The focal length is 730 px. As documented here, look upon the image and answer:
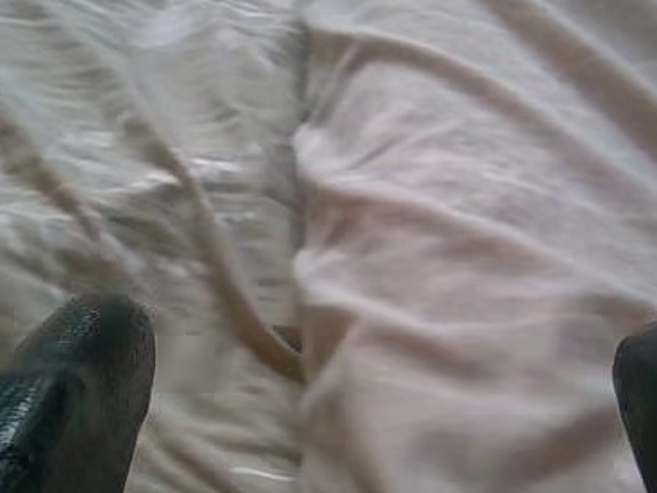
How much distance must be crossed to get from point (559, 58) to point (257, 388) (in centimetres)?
22.2

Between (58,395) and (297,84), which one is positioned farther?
(297,84)

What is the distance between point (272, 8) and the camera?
1.711ft

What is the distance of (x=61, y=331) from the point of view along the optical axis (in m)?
0.086

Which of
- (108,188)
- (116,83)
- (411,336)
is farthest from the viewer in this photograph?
(116,83)

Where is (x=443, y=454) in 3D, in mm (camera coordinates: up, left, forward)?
(-64, -35, 214)

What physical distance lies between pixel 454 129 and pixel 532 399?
14.2 centimetres

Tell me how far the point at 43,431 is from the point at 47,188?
31.8 centimetres

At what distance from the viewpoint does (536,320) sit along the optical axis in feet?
0.819

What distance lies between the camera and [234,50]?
47.8 cm

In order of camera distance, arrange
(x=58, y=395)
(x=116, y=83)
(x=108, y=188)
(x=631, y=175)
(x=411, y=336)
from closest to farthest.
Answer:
(x=58, y=395), (x=411, y=336), (x=631, y=175), (x=108, y=188), (x=116, y=83)

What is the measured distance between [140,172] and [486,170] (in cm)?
18.1

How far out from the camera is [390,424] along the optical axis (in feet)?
0.737

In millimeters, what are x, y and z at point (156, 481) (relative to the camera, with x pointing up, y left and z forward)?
(-99, 72, 293)

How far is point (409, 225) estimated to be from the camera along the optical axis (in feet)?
0.947

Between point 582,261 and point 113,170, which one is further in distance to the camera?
point 113,170

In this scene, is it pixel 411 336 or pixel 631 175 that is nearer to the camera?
pixel 411 336

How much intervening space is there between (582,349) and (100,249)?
22.5cm

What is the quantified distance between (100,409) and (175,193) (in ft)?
1.001

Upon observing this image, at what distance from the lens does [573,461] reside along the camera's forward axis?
217mm

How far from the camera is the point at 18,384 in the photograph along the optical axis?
7.1 centimetres

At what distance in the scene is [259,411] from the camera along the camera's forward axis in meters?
0.323

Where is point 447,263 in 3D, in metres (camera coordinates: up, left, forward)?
(-0.007, -0.045, 0.271)
